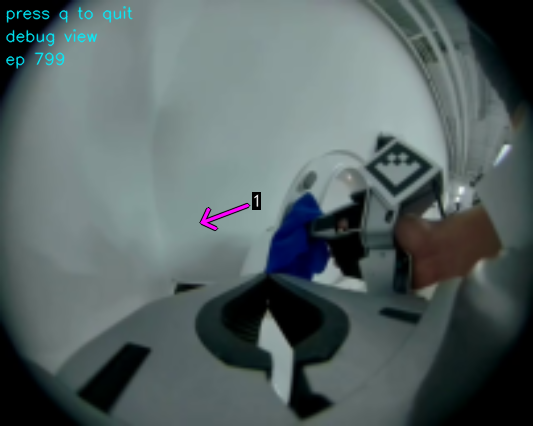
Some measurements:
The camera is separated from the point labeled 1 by 49 centimeters.
